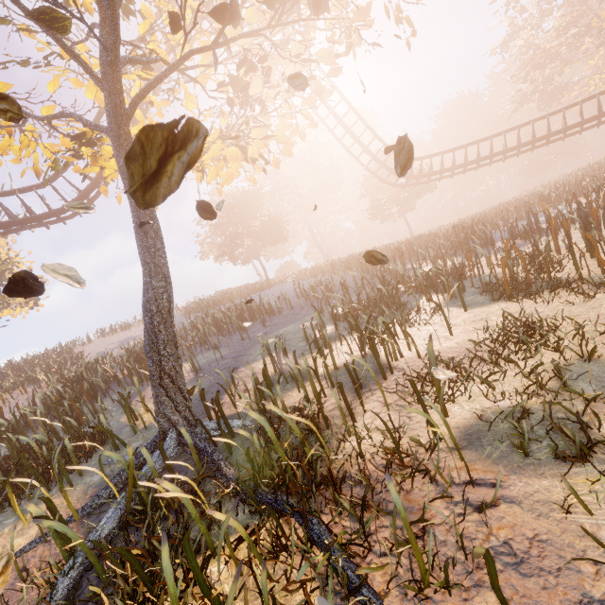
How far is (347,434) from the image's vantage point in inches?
170

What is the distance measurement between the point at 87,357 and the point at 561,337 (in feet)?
89.3

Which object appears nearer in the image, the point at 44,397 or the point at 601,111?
the point at 44,397

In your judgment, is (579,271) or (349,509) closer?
(349,509)

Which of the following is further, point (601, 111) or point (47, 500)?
point (601, 111)

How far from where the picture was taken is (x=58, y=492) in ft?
18.7

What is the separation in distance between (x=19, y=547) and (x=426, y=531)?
5817mm

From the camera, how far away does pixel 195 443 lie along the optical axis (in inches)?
185

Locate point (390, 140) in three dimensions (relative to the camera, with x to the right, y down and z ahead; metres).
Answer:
(23.08, -42.34, 79.00)

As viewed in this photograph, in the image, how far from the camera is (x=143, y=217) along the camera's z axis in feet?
16.5

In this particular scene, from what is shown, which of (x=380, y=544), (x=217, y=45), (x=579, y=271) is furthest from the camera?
(x=579, y=271)

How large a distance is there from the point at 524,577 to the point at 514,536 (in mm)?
291

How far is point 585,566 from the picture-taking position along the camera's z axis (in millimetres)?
1979

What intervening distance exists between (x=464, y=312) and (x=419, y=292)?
10.2 feet

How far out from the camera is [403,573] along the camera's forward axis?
2.33 m

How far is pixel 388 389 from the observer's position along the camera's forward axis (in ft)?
16.8

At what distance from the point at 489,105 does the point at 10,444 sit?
91.9m

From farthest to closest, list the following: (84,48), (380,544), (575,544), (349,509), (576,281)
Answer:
(84,48)
(576,281)
(349,509)
(380,544)
(575,544)

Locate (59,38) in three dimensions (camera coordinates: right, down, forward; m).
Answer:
(-3.47, -3.77, 4.32)

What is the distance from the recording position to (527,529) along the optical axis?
231cm

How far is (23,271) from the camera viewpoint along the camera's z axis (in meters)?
2.07

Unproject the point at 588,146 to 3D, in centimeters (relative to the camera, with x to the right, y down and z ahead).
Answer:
(5424, -2967, 5738)

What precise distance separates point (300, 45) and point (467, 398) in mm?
7737
